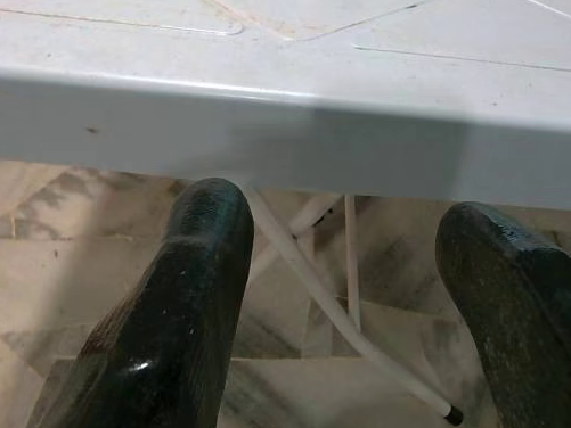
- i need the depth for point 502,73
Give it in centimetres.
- 15.8 centimetres
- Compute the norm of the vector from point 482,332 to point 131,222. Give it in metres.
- 1.000 metres
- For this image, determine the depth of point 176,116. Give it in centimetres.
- 15.1 centimetres
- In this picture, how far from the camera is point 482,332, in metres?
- 0.083 metres
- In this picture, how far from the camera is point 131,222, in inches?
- 40.0 inches
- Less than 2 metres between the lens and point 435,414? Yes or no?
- yes
